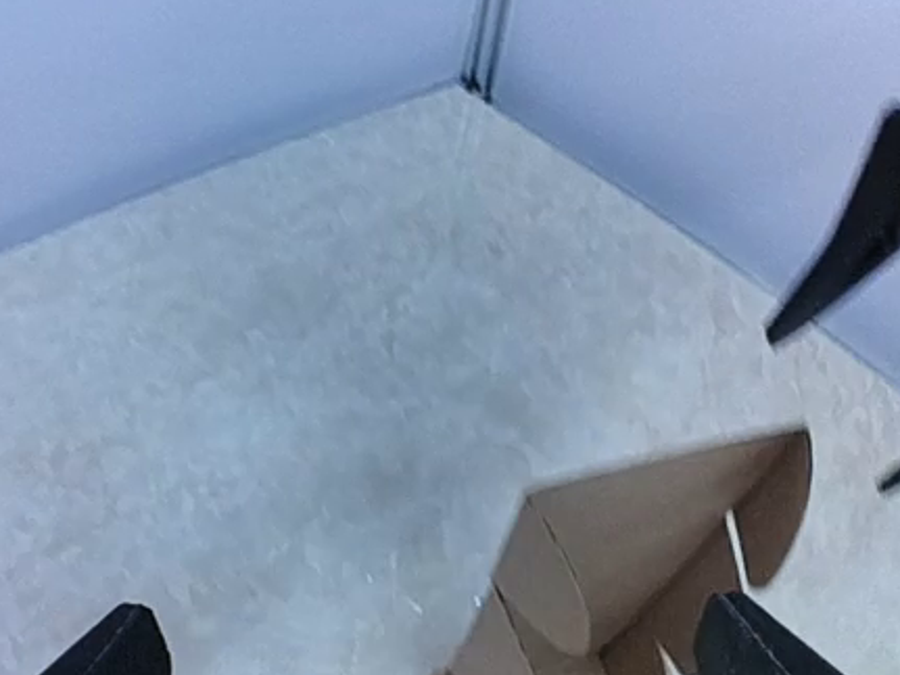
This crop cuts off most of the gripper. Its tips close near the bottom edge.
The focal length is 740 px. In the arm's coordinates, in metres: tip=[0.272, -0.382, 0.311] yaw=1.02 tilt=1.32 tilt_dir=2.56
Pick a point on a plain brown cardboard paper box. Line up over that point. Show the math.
Plain brown cardboard paper box: at (660, 542)
Going straight down, the gripper lands: below the picture
Error right in the picture ≈ 0.106 m
Error up in the picture ≈ 0.089 m
Picture right, in the arm's axes = (cos(yaw), sin(yaw)) = (cos(1.02), sin(1.02)) = (0.523, 0.852)
Picture up, in the arm's axes = (-sin(yaw), cos(yaw)) = (-0.852, 0.523)
Move = error right × picture right + error up × picture up = 0.106 × (0.523, 0.852) + 0.089 × (-0.852, 0.523) = (-0.020, 0.137) m
Goal = tip + move = (0.272, -0.382) + (-0.020, 0.137) = (0.252, -0.245) m
Length of the move = √((-0.020)² + 0.137²) = 0.138 m
Lined up before the move (within 0.02 m)? 0.138 ≥ 0.02, so no
